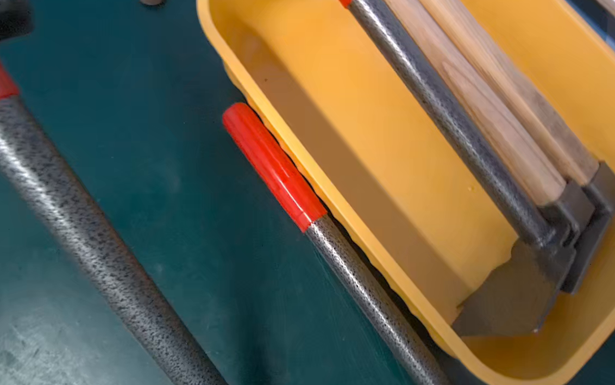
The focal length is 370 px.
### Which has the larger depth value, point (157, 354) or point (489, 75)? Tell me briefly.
point (489, 75)

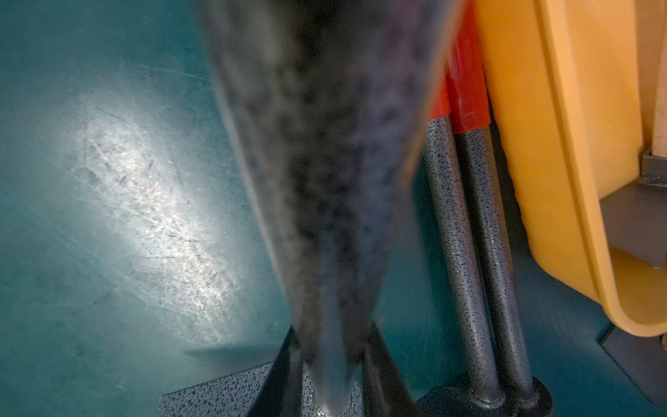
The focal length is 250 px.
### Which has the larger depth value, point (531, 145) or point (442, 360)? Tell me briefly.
point (442, 360)

